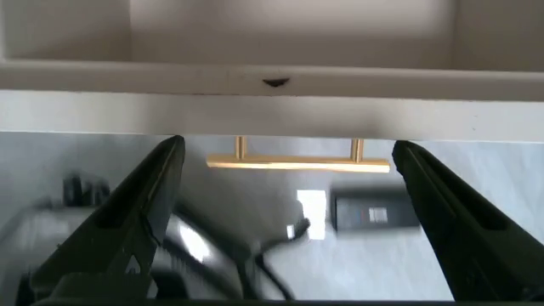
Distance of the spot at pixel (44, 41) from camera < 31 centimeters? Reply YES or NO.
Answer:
YES.
